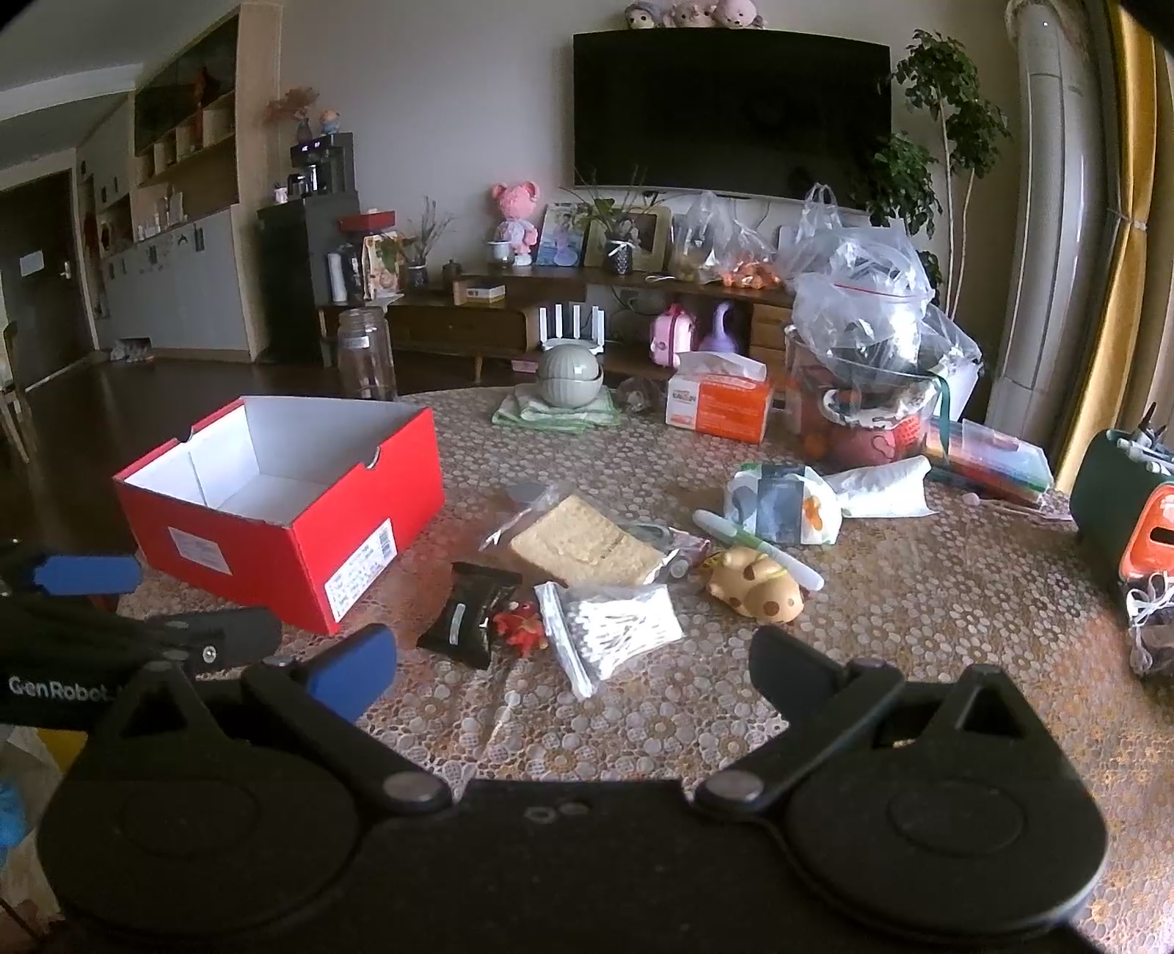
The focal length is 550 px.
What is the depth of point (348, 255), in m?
2.274
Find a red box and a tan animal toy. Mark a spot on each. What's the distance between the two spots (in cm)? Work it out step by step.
Red box: at (283, 505), depth ≈ 55.5 cm
Tan animal toy: at (748, 581), depth ≈ 39.3 cm
Gap across the image ≈ 46.1 cm
Depth gap = 55.5 − 39.3 = 16.2 cm
Distance = √(gap across the image² + depth gap²) = √(46.1² + 16.2²) = 48.9 cm
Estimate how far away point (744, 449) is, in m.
0.667
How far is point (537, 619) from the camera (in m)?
0.396
